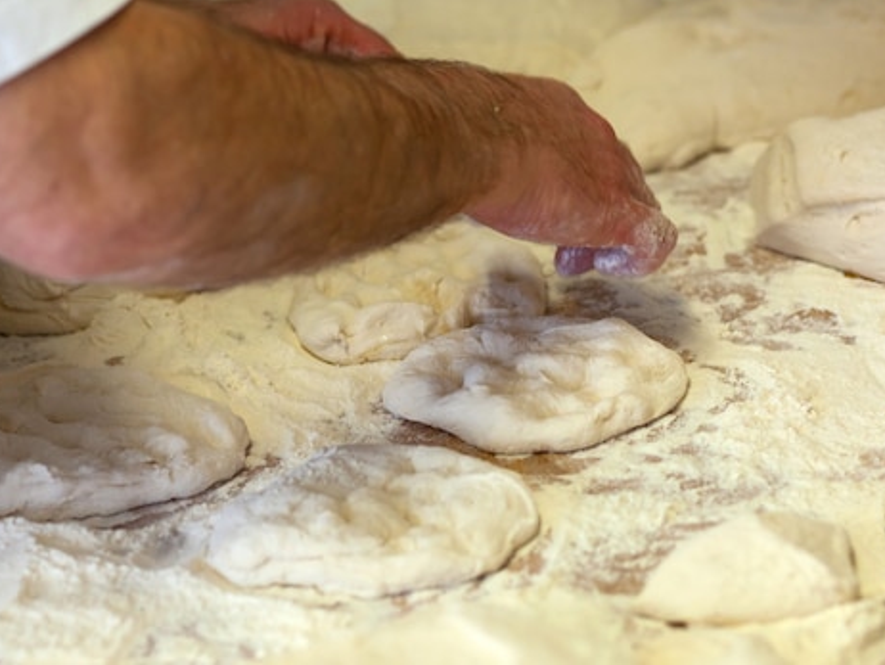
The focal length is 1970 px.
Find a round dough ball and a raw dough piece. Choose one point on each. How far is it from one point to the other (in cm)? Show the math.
Round dough ball: at (376, 522), depth ≈ 90.4 cm
Raw dough piece: at (799, 62), depth ≈ 123.9 cm
Gap across the image ≈ 35.4 cm
Depth gap = 123.9 - 90.4 = 33.5 cm
Distance = √(gap across the image² + depth gap²) = √(35.4² + 33.5²) = 48.7 cm
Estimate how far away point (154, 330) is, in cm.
107.6
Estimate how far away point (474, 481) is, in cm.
92.6
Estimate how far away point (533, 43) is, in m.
1.33
